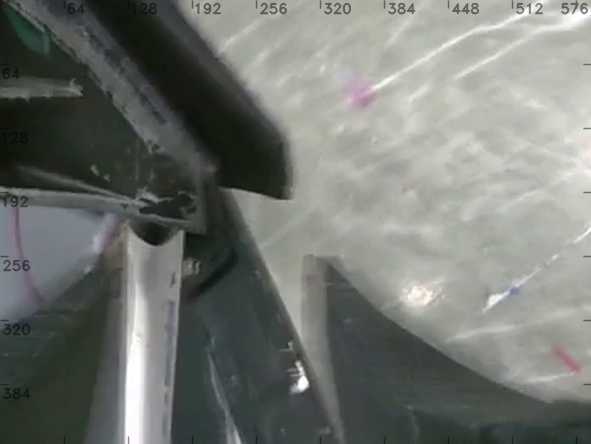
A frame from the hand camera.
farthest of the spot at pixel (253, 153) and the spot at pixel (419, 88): the spot at pixel (419, 88)
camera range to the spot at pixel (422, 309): 402 millimeters
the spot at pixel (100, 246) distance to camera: 621 millimeters
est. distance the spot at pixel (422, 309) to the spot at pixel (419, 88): 157 millimeters
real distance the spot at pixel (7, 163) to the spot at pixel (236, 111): 59 millimeters
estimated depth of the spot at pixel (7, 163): 149 millimeters
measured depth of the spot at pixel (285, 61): 564 millimeters
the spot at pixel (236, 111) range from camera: 130 millimeters
